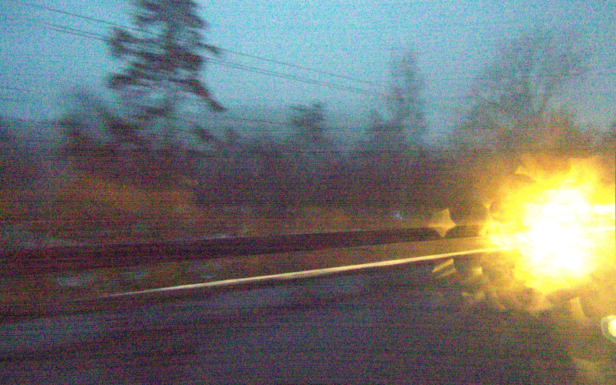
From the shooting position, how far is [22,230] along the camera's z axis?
47.9ft

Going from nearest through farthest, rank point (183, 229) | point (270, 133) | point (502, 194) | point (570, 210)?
point (183, 229)
point (570, 210)
point (270, 133)
point (502, 194)

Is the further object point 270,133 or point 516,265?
point 270,133

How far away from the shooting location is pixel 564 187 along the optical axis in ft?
187

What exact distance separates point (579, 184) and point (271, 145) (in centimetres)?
5673

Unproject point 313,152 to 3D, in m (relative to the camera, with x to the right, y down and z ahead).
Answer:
(0.28, -3.82, 29.75)

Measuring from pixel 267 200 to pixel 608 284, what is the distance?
3047 centimetres

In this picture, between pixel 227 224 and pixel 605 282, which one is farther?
pixel 227 224

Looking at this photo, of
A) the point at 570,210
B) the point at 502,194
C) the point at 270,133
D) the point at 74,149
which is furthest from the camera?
the point at 502,194

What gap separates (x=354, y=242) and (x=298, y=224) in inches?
580

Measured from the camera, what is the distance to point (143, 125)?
24.7 metres

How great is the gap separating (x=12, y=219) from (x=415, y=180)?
111 ft

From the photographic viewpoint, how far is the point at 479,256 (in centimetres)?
798

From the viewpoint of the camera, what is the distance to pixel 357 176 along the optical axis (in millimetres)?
31560

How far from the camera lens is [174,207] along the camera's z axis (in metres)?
16.9

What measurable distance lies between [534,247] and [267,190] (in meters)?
27.3

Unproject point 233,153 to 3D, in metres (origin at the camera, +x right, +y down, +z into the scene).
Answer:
(-14.18, -7.30, 58.39)

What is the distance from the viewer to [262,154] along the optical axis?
34178 mm

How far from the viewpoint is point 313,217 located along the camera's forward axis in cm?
2159

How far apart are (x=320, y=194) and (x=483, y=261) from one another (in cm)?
2245

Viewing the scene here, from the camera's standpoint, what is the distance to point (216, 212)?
18.5 m

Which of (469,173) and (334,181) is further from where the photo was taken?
(469,173)

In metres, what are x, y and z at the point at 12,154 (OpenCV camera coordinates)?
(-36.26, -4.70, 38.41)
